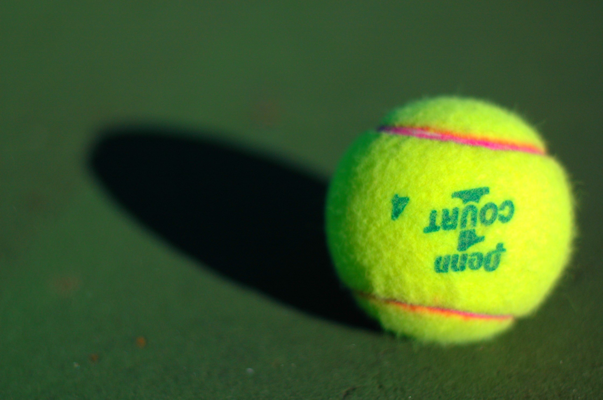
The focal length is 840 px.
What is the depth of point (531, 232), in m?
0.223
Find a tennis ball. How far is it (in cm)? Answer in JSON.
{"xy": [449, 220], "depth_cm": 22.0}
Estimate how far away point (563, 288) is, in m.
0.259
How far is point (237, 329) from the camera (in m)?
0.245
